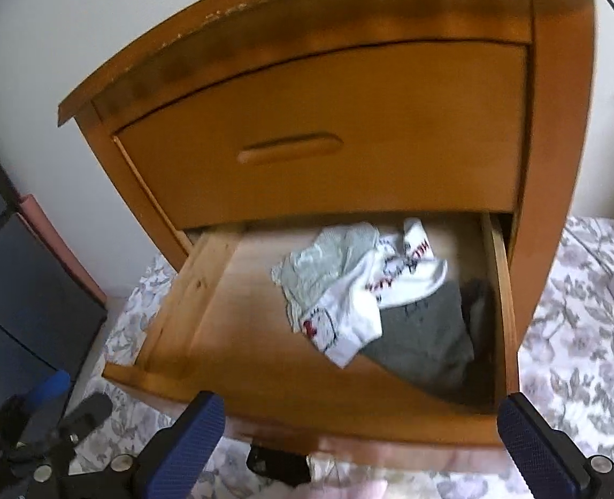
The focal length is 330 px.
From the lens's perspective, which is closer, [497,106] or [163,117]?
[497,106]

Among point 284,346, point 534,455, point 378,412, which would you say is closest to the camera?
point 534,455

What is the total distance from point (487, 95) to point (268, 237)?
0.356 m

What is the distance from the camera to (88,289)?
59.22 inches

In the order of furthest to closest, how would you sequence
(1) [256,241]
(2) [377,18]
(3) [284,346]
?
(1) [256,241], (3) [284,346], (2) [377,18]

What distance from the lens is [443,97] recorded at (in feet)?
0.653

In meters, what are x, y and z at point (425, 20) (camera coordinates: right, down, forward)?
(0.066, -0.150, 0.162)

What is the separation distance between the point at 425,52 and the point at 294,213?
19.3 cm

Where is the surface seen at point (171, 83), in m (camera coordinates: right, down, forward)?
(-0.121, -0.146, 0.242)

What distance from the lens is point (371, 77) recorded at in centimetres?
20.6

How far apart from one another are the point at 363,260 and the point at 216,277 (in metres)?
0.219

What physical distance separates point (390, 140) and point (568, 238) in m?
0.519

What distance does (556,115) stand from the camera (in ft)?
0.544

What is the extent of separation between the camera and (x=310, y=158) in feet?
0.898

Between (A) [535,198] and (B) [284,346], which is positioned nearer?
(A) [535,198]

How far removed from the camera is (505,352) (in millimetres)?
199

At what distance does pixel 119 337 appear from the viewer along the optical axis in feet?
2.349

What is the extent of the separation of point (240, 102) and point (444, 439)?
278 mm

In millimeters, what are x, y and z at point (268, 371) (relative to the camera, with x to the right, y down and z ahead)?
(-43, 125, 325)

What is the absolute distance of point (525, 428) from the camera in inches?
2.85

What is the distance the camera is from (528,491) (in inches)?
10.03

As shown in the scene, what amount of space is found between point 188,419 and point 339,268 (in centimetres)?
28.6
